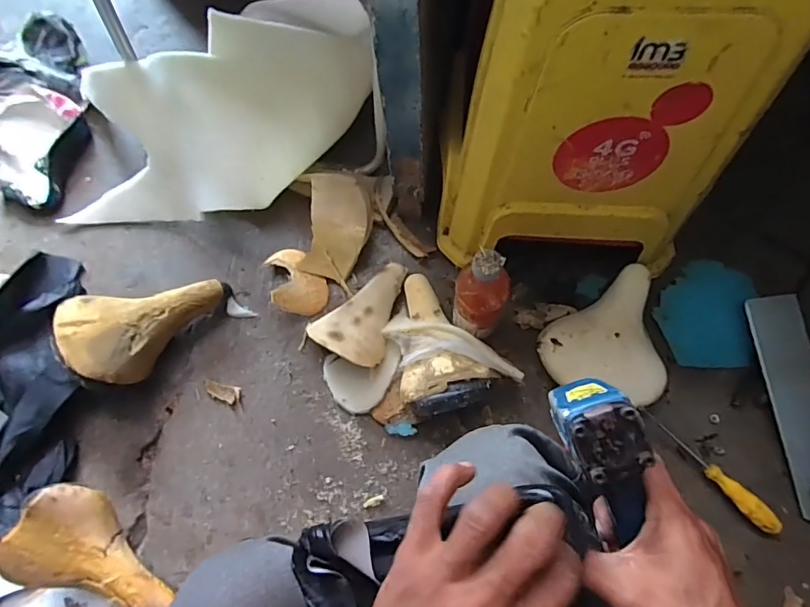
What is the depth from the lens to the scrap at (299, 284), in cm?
75.6
